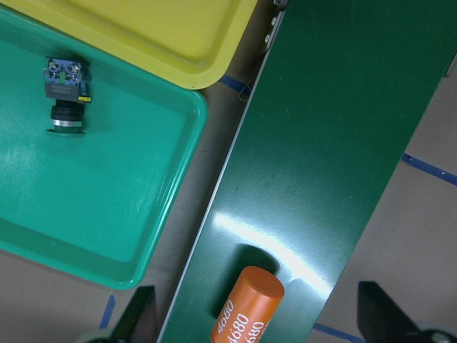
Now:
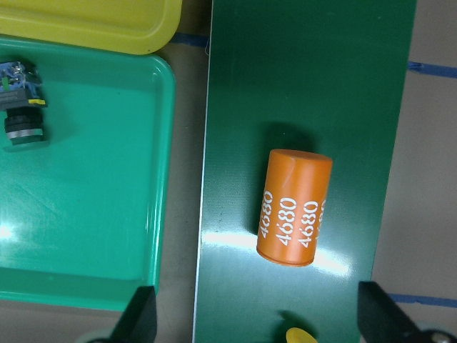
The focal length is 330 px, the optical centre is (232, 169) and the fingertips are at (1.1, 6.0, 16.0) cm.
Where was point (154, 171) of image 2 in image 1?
[168, 181]
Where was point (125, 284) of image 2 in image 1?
[115, 264]
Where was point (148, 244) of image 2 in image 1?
[145, 238]
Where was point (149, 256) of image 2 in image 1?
[143, 247]
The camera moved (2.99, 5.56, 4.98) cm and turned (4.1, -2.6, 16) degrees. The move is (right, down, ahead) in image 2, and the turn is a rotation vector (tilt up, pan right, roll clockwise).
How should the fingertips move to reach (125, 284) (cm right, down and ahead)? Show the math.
Match in image 1: (115, 264)
Lens distortion: small
Without the rotation = (115, 264) rotated by (-4.1, 2.6, -16) degrees = (163, 316)
Disparity in x = 163 - 125 = 38 px
Pixels from centre = 163 - 232 = -69 px
Depth = (focal length * move right - pixels from centre * move ahead) / disparity = (330 * 2.99 - (-69) * 4.98) / 38 = (986.7 - (-343.62)) / 38 = 1330.32 / 38 = 35.0 cm
Right of the camera = (x - centre x) * depth / focal length = (125 - 232) * 35.0 / 330 = -11.3 cm
Down from the camera = (y - centre y) * depth / focal length = (284 - 169) * 35.0 / 330 = 12.2 cm
From the fingertips = (right, down, depth) - fingertips = (-11.3, 12.2, 35.0) - (1.1, 6.0, 16.0) = (-12.4, 6.2, 19.0) cm
Between the fingers? no
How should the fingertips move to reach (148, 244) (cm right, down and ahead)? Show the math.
Match in image 1: (145, 238)
Lens distortion: small
Without the rotation = (145, 238) rotated by (-4.1, 2.6, -16) degrees = (185, 282)
Disparity in y = 282 - 244 = 38 px
Pixels from centre = 282 - 169 = 113 px
Depth = (focal length * move down - pixels from centre * move ahead) / disparity = (330 * 5.56 - 113 * 4.98) / 38 = (1834.8 - 562.74) / 38 = 1272.06 / 38 = 33.5 cm
Right of the camera = (x - centre x) * depth / focal length = (148 - 232) * 33.5 / 330 = -8.5 cm
Down from the camera = (y - centre y) * depth / focal length = (244 - 169) * 33.5 / 330 = 7.6 cm
From the fingertips = (right, down, depth) - fingertips = (-8.5, 7.6, 33.5) - (1.1, 6.0, 16.0) = (-9.6, 1.6, 17.5) cm
Between the fingers? no
